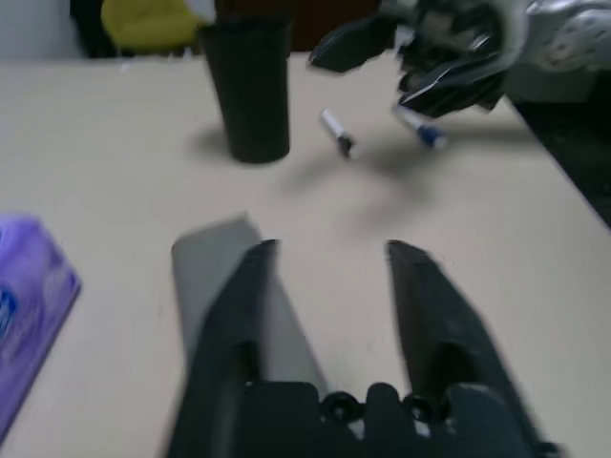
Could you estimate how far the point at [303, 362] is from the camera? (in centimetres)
It's 17.1 cm away.
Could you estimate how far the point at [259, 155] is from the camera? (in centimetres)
It's 35.2 cm away.
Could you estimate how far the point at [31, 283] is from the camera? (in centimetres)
It's 20.2 cm away.
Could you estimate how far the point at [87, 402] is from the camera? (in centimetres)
It's 18.9 cm away.
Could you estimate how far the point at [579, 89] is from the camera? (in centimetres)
It's 200.8 cm away.
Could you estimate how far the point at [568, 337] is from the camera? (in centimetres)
It's 19.8 cm away.
